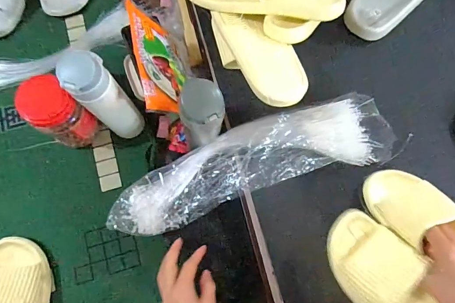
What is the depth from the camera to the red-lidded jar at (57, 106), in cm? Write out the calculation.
Edge pixels: (23, 81), (86, 146)
Physical span across the view: about 16.1 cm
Apparent span = sqrt((86 - 23)^2 + (146 - 81)^2) = 91 px
Focal length: about 340 px
Distance from the camera = focal length * physical span / apparent span = 340 * 16.1 / 91 = 60.2 cm
